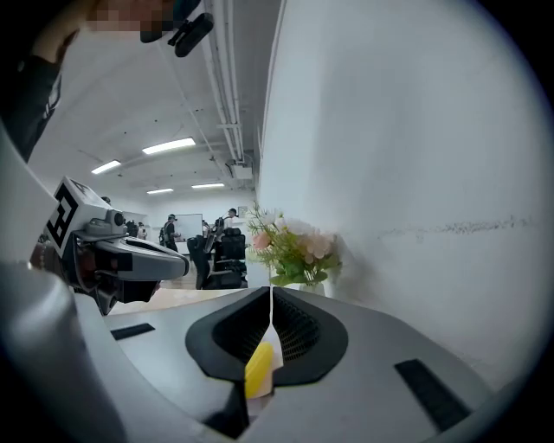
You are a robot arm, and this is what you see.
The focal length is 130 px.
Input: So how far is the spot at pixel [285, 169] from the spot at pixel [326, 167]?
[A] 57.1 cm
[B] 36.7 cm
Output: B
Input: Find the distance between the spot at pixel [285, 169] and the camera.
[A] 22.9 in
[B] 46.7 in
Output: A
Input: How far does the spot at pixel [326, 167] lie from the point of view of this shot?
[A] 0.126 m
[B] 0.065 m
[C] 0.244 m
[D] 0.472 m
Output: C
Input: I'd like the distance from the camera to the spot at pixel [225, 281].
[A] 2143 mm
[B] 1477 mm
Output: B
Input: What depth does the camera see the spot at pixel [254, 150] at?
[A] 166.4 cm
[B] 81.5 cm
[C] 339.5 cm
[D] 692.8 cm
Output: C
